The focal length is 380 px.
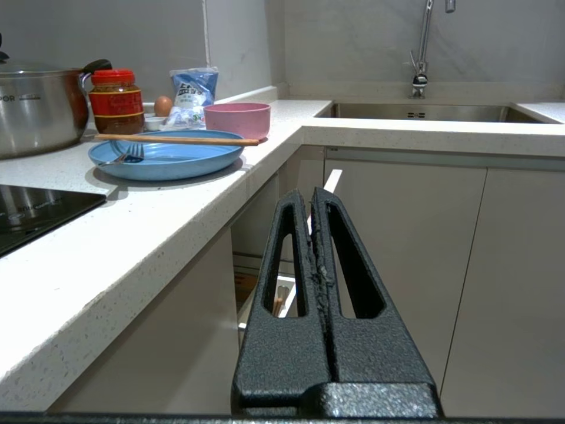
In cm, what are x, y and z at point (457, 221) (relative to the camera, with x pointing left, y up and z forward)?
(-35.7, -1.9, 79.6)

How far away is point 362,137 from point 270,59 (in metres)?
0.49

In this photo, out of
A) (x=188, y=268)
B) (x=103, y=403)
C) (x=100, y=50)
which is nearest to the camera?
(x=103, y=403)

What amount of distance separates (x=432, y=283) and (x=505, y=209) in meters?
0.22

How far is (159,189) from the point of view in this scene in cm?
41.4

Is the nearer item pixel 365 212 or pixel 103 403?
pixel 103 403

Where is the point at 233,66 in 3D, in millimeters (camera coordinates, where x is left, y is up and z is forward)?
(112, 327, 857)

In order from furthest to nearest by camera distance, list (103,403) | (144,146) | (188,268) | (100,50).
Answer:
(100,50) > (144,146) > (188,268) > (103,403)

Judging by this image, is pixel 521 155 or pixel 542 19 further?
pixel 542 19

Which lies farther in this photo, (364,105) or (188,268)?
(364,105)

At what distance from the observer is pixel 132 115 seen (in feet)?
2.13

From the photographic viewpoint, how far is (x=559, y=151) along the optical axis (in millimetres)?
694

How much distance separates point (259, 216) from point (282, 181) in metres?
0.09

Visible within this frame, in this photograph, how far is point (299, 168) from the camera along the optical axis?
0.83m

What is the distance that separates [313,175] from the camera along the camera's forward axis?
83.0cm

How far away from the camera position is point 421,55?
3.756 ft

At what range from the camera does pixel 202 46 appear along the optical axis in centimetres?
73.0

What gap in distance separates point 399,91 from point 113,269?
115.5 centimetres

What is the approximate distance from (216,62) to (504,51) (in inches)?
33.95

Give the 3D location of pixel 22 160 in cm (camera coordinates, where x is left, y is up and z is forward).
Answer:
(37.4, 7.4, 53.4)

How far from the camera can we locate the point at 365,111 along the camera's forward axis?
116.9 cm

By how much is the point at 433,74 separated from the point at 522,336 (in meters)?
0.78

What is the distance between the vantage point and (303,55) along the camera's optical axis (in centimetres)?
124.6
